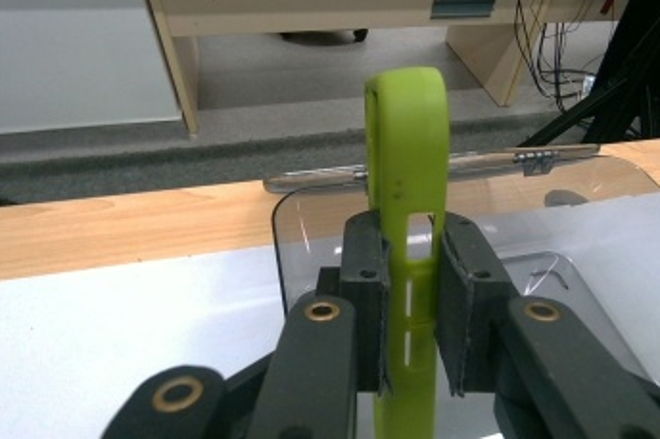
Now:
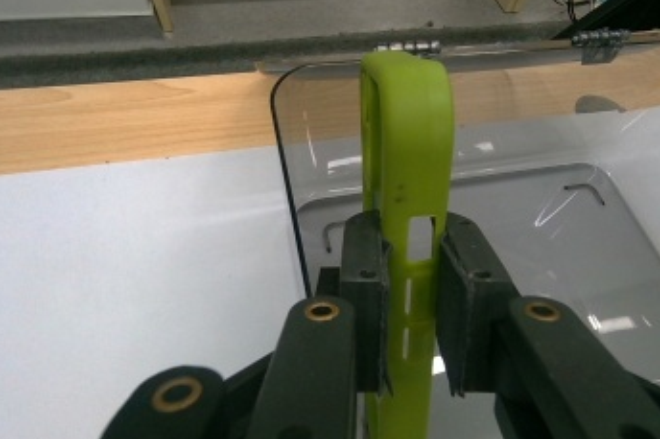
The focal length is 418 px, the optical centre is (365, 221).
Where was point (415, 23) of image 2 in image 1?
hidden
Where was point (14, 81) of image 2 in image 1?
[55, 180]
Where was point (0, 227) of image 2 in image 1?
[50, 317]
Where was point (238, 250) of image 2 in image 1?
[245, 335]
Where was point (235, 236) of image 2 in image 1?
[243, 323]
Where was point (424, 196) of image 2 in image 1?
moved
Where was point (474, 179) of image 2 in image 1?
hidden
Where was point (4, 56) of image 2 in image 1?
[50, 159]
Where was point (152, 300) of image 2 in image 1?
hidden
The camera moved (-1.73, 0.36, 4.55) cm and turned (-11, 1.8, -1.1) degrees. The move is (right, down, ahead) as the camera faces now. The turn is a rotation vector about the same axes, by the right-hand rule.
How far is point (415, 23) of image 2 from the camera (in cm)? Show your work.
In image 1: hidden, so can't triangulate
Estimated depth ≈ 143.5 cm
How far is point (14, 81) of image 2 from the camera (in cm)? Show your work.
In image 1: (55, 180)
Lens distortion: small
Corrected for the turn = (55, 180) rotated by (11, -1.8, 1.1) degrees = (23, 88)
Disparity in x = 23 − 14 = 9 px, too small to triangulate
Estimated depth ≈ 111.5 cm
